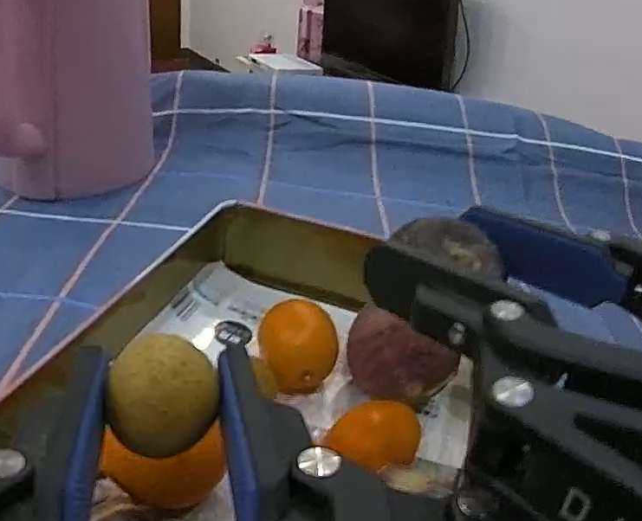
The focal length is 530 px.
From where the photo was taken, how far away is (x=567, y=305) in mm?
321

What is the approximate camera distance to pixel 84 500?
0.244ft

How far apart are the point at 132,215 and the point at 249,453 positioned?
0.284m

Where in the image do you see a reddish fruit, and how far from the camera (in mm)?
(402, 356), 207 mm

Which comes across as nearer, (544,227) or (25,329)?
(544,227)

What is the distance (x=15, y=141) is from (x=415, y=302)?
0.894 ft

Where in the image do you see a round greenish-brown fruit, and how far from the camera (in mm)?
(165, 396), 101 mm

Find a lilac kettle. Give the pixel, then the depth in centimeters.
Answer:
[61,49], 29.4 centimeters

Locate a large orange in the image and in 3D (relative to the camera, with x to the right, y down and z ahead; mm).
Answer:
(167, 472), at (-44, 67, 151)

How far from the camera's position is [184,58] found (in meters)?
4.099

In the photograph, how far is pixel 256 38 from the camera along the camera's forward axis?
10.160ft

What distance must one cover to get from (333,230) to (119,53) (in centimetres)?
20.8

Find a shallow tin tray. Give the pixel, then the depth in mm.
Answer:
[289, 234], 271 mm

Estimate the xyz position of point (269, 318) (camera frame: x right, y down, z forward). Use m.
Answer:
(-0.021, 0.024, 0.225)

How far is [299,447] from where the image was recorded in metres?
0.089

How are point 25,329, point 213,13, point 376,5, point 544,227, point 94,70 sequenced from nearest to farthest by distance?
point 544,227 → point 25,329 → point 94,70 → point 376,5 → point 213,13

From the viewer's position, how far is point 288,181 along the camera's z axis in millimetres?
412

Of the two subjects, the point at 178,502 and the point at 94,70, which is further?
the point at 94,70

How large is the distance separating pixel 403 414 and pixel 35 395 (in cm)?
12.9

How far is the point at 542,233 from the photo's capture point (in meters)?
0.150

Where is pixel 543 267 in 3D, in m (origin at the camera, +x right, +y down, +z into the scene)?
(0.069, 0.003, 0.152)

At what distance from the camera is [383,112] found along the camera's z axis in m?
0.463
